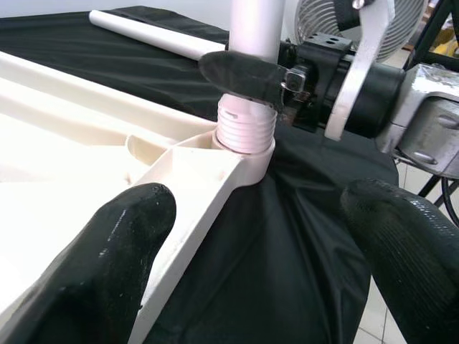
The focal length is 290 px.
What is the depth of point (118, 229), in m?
0.067
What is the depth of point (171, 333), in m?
0.153
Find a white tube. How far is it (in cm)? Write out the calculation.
Position in the image: (190, 46)
Opposite edges: (153, 45), (158, 27)
Size in pixels = sqrt((158 - 153)^2 + (45 - 27)^2) = 19 px
Real size ≈ 2.8 cm
Depth = focal length * real size / size in pixels = 290 * 2.8 / 19 = 42.7 cm
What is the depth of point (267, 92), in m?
0.170
